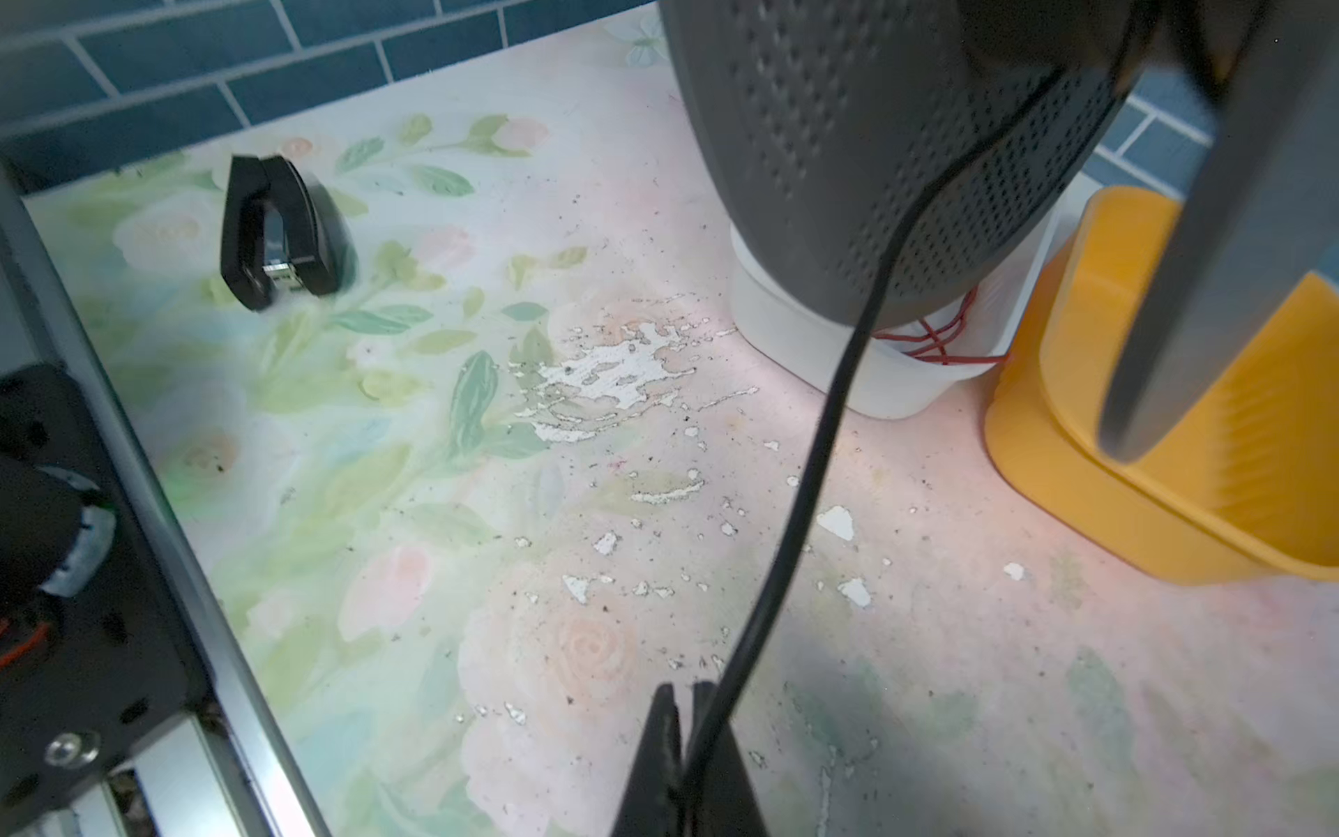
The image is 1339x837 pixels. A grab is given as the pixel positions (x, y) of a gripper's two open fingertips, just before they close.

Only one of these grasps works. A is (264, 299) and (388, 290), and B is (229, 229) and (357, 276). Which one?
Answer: B

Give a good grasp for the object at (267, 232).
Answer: [[211, 273], [370, 248]]

